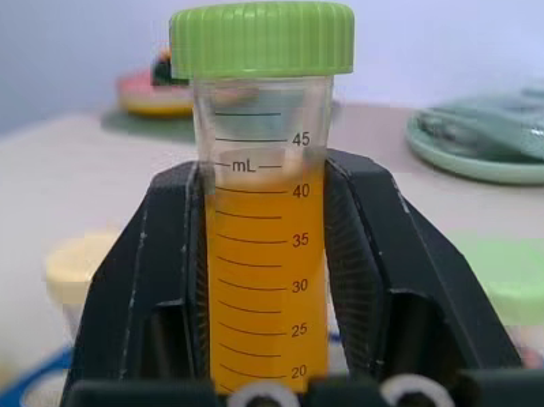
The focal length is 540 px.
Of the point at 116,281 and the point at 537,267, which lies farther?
the point at 537,267

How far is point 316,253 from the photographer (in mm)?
107

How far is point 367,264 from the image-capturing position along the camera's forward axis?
2.83 inches

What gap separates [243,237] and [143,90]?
26.46 inches

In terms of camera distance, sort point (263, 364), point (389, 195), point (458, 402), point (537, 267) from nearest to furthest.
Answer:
point (458, 402) → point (389, 195) → point (263, 364) → point (537, 267)

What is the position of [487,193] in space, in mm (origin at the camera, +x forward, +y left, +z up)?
(476, -180, 9)

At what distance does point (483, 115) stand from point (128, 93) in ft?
1.489

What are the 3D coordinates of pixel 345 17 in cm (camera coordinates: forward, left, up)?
(8.9, -1.2, 3.1)

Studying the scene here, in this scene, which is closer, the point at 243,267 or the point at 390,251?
the point at 390,251

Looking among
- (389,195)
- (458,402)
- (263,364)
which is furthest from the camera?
(263,364)

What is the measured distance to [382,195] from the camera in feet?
0.282

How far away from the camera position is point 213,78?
0.288 feet

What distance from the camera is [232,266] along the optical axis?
10.4 centimetres

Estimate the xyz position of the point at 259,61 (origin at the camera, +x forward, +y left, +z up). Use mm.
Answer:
(83, 2, 22)

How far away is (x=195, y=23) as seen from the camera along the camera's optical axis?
84 millimetres

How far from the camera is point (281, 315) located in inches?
4.21

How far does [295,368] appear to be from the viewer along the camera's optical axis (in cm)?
11.2

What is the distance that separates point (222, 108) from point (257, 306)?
0.129ft

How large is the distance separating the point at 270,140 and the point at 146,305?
4.0 centimetres

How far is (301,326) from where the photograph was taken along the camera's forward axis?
110 mm

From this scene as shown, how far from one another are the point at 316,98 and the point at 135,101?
0.656 meters

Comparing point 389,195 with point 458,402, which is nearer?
point 458,402

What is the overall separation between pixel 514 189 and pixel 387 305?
45.5 cm
